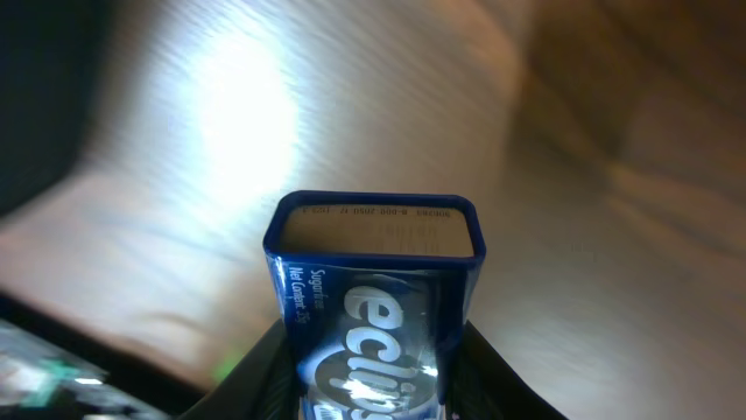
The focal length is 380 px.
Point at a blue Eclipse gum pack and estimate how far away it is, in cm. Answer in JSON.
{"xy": [377, 254], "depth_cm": 6.4}
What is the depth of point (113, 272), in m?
0.284
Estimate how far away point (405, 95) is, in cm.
17.1
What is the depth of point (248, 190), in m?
0.218
